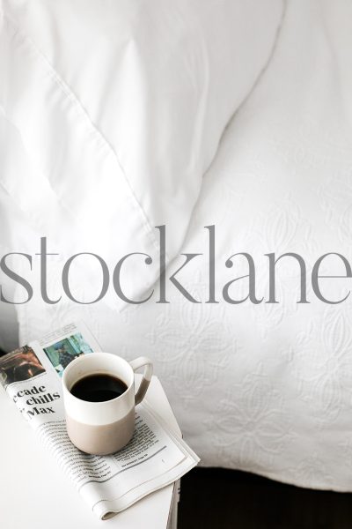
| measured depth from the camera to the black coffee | 1.20 metres |
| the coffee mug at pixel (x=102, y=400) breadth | 0.09 metres |
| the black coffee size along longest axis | 0.07 metres |
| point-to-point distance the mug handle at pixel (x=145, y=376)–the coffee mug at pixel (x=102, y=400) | 0.07 metres |
